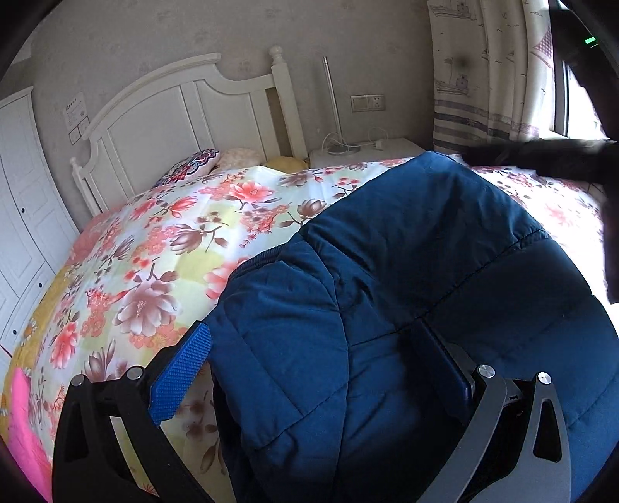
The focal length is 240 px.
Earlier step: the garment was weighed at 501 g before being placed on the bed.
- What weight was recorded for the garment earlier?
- 501 g
- Point x=245, y=212 and the flowered bedspread at x=155, y=240: distance? Tell me briefly.
- Looks like 0.152 m.
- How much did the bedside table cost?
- The photo can't tell me that.
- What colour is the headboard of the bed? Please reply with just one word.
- White
- For the flowered bedspread at x=155, y=240 and the nightstand at x=367, y=151, which is farther from the camera? Tell me briefly.
- Probably the nightstand.
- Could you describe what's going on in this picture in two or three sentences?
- A gripper is close to a padded garment bunched up on a bed with floral bedding. Behind it are a headboard, some pillows and a bedside table with a cable on it. A cabinet stands on the left and a patterned curtain hangs on the right.
